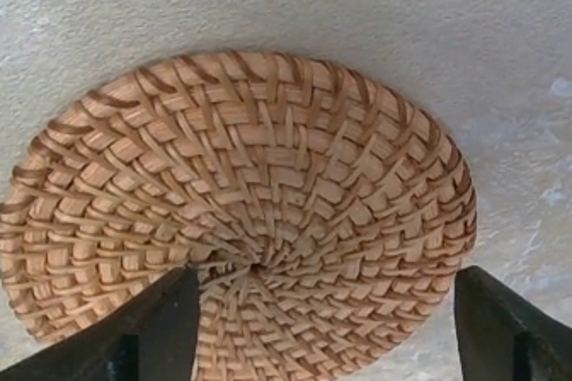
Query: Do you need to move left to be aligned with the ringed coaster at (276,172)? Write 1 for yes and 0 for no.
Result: 1
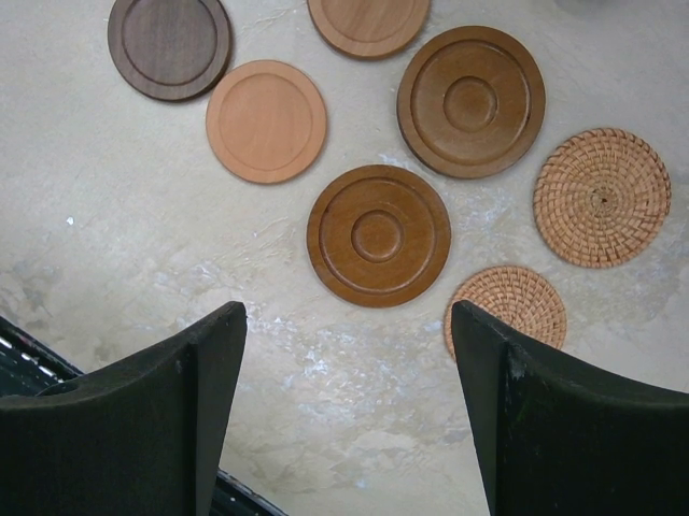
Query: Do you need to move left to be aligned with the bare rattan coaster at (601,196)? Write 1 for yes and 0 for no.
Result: 0
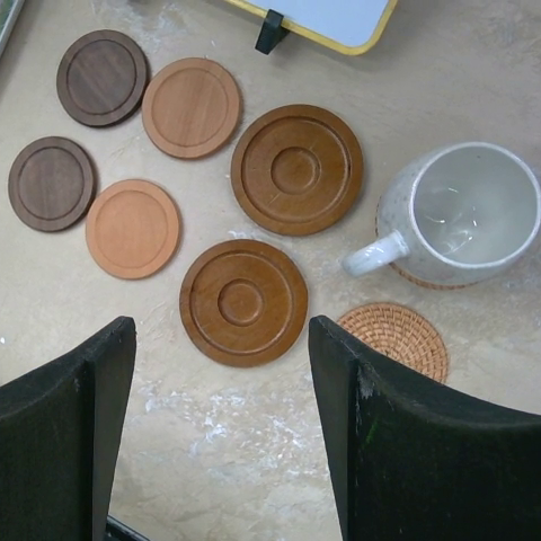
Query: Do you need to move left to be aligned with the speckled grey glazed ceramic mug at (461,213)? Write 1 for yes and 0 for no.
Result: 0
